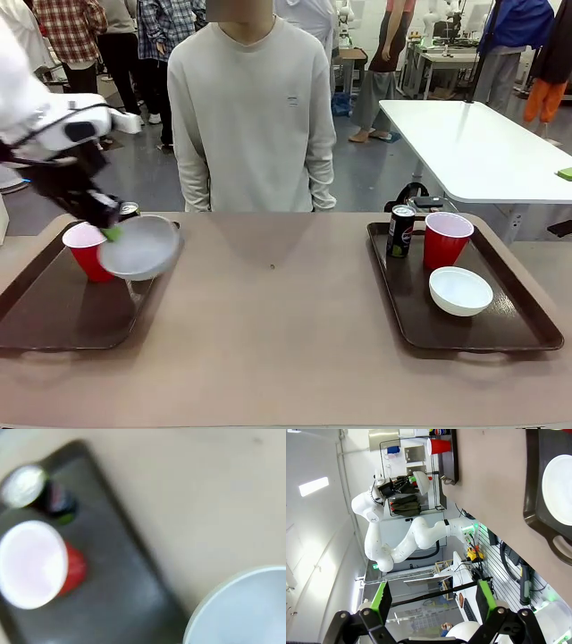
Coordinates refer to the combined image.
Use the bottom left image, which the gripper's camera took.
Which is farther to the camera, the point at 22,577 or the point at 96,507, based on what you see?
the point at 96,507

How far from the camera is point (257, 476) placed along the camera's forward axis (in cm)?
35.8

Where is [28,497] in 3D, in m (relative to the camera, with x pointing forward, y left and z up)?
(0.278, 0.134, 0.047)

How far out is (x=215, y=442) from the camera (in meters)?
0.375

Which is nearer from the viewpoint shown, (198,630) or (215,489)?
(198,630)

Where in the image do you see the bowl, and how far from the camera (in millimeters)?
(266, 626), 149 millimeters

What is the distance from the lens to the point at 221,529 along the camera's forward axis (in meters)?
0.355

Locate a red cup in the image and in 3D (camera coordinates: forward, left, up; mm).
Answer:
[34, 565], at (276, 124, -31)

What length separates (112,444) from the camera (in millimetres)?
395

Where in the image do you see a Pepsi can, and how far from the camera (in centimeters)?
(38,492), 27.8 centimeters

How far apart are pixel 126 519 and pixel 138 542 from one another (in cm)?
3.8

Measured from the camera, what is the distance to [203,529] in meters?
0.359

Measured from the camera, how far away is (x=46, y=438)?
0.415 m

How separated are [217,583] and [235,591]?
20.3 cm

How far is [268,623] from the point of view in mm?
148

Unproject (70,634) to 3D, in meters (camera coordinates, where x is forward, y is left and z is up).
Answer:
(0.357, 0.113, -0.144)

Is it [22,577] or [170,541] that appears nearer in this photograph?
[22,577]

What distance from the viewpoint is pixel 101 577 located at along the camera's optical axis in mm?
366

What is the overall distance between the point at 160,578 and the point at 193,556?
0.184 feet

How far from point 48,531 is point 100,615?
0.155 metres
